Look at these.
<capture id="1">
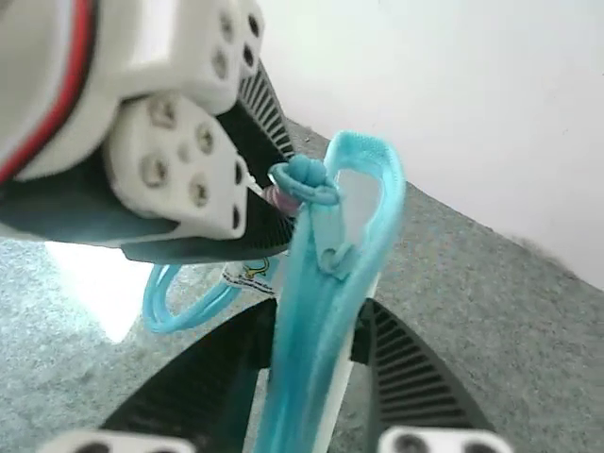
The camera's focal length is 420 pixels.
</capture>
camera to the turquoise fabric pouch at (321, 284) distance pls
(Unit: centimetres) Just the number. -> 12.6
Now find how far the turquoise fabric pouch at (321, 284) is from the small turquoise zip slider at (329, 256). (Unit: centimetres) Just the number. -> 0.9
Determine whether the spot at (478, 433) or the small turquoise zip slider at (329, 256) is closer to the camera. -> spot at (478, 433)
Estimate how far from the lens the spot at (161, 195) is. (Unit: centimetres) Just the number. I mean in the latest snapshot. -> 6.9
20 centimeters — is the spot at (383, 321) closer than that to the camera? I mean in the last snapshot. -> Yes
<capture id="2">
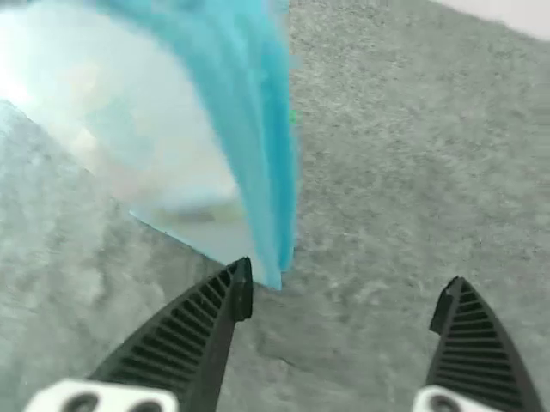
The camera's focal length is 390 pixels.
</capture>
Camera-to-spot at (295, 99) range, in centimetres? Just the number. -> 32.7
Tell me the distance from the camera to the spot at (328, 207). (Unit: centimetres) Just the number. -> 28.5
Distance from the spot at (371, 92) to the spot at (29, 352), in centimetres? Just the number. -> 31.5
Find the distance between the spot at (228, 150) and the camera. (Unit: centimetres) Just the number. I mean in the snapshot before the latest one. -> 8.3
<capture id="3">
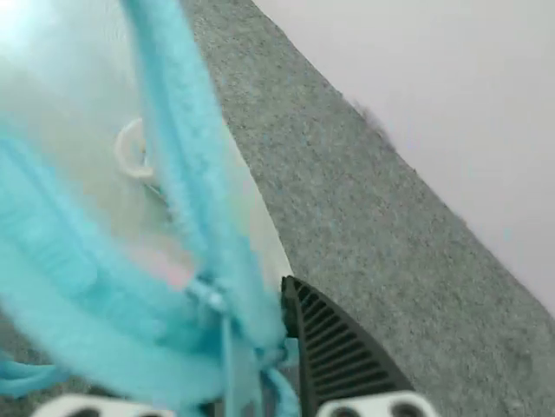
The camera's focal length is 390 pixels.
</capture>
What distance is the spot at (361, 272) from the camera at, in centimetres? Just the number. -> 33.8
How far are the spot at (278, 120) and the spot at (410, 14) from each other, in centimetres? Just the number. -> 15.9
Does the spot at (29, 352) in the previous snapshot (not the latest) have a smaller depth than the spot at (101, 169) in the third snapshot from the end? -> No
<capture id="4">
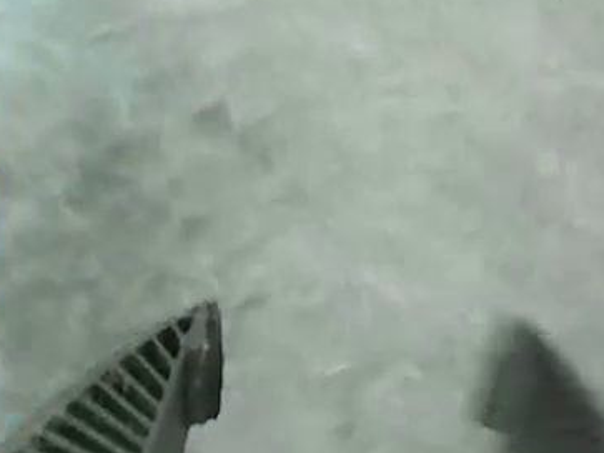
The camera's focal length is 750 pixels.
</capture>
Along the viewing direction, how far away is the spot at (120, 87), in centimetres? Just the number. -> 32.2
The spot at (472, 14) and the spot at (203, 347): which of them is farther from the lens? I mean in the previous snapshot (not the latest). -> spot at (472, 14)
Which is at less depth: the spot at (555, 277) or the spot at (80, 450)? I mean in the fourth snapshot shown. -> spot at (80, 450)
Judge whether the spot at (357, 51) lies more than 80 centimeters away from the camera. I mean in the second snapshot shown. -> No
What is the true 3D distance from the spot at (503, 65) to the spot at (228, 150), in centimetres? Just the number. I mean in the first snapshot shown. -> 37.4
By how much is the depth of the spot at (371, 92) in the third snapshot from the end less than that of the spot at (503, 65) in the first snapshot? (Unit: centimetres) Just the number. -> 5.0
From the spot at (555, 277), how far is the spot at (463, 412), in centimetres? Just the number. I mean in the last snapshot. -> 6.9
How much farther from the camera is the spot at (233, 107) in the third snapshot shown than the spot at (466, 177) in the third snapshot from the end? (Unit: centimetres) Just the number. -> 8.9
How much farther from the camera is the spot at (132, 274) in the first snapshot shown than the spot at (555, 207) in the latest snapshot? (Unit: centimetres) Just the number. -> 5.0
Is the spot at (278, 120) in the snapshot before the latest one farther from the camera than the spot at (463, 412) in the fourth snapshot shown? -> Yes
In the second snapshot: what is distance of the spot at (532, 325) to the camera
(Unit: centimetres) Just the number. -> 25.1
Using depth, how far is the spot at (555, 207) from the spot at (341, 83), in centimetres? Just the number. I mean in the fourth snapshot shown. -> 10.5
